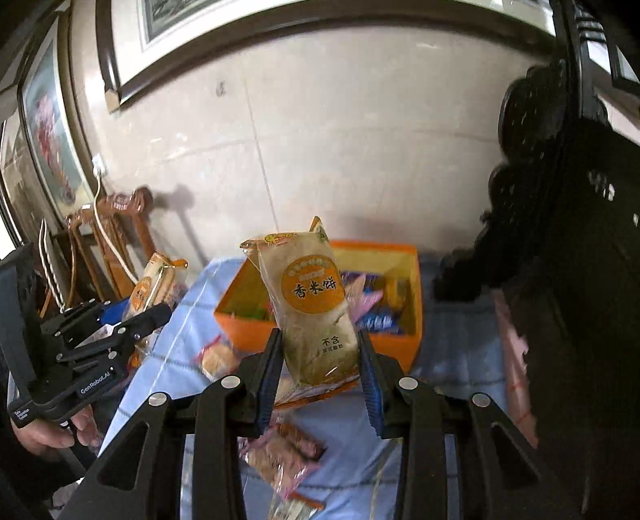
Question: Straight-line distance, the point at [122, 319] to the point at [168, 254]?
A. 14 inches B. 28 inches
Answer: B. 28 inches

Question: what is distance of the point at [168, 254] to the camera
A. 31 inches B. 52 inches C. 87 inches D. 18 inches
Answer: A. 31 inches

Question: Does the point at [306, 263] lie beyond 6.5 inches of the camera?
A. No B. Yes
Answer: A. No

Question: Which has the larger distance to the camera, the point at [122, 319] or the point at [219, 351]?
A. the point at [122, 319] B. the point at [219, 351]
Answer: B. the point at [219, 351]

